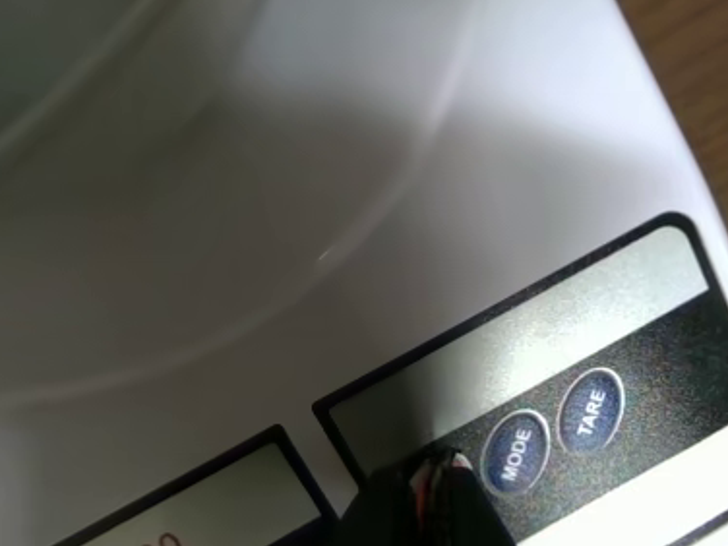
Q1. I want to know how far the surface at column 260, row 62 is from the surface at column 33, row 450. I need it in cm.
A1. Roughly 6.7 cm

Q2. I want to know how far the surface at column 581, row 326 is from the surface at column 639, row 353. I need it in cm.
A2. Roughly 1.1 cm

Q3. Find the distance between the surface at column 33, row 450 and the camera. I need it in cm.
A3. Roughly 9.9 cm

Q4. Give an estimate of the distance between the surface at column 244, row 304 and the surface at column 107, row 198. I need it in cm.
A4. Roughly 2.4 cm

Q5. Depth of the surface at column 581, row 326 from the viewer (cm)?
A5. Roughly 9.9 cm

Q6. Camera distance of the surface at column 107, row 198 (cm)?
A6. Roughly 9.3 cm

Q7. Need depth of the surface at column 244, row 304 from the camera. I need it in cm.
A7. Roughly 9.6 cm

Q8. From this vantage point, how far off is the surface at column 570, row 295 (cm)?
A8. Roughly 9.9 cm

